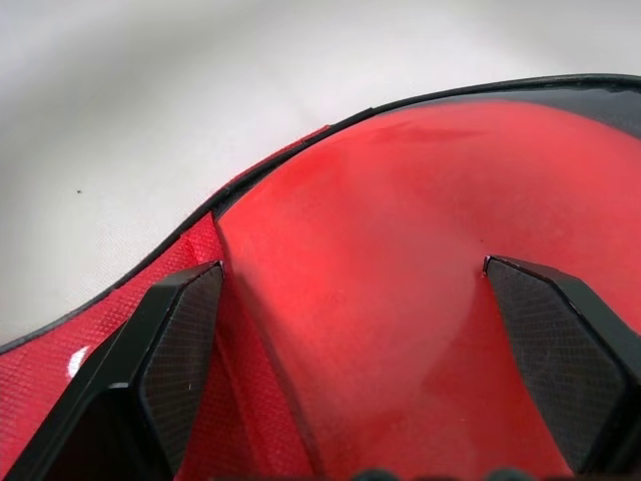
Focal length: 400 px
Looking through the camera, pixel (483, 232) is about 4.4 in away.
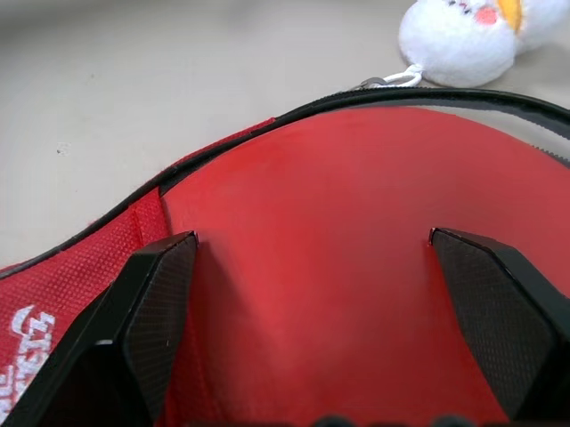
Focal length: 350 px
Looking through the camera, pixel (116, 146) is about 6.4 in away.
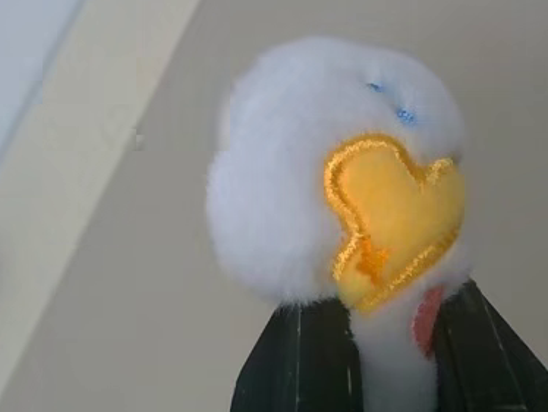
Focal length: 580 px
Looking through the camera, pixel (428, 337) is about 2.6 in away.
